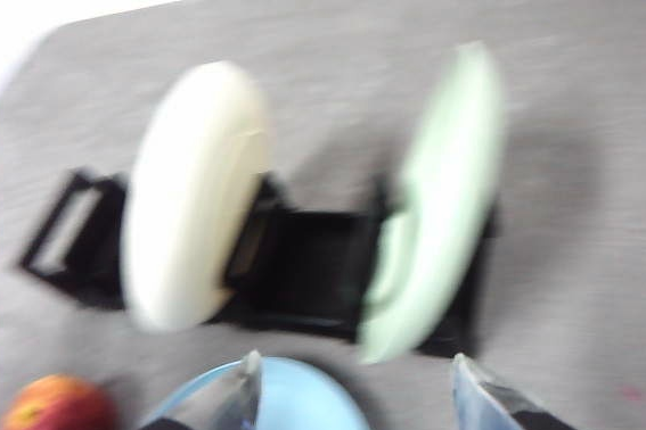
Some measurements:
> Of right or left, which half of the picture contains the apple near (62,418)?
Left.
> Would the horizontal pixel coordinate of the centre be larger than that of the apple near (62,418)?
Yes.
